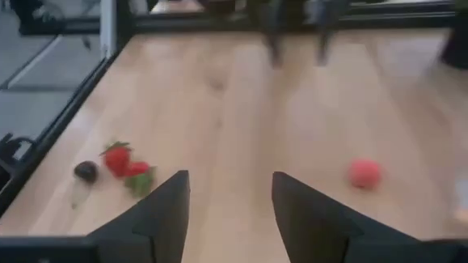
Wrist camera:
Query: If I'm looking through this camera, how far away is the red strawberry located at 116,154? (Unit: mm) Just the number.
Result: 308
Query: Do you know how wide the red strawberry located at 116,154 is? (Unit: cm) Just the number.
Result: 2.9
